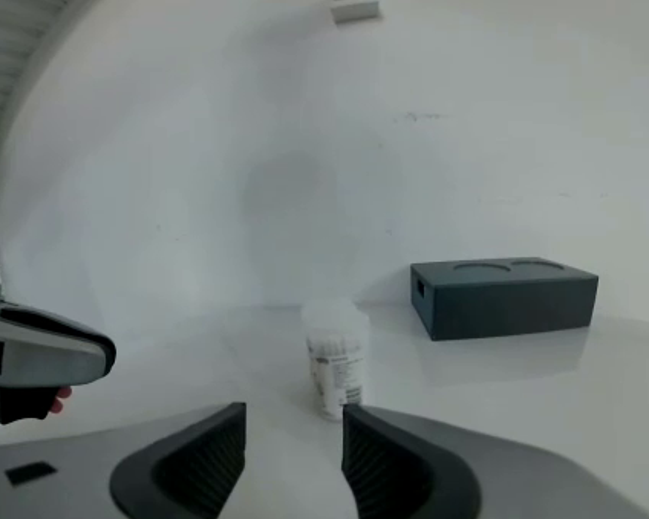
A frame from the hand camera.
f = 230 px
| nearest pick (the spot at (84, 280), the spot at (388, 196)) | spot at (388, 196) |
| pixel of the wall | (182, 170) |
